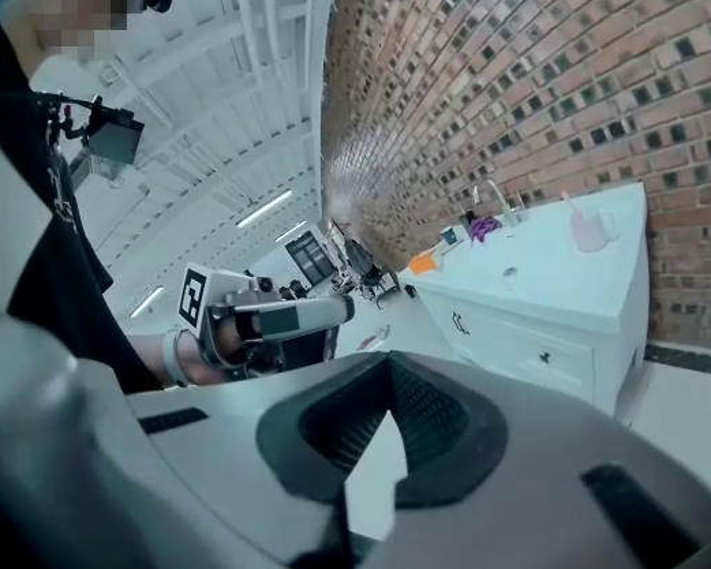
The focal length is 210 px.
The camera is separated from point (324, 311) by 180 millimeters.
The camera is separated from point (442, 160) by 902 millimeters.
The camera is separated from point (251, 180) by 3236 millimeters.
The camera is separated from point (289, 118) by 2208 millimeters.
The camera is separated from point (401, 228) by 1949 millimeters.
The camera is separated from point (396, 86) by 785 millimeters.
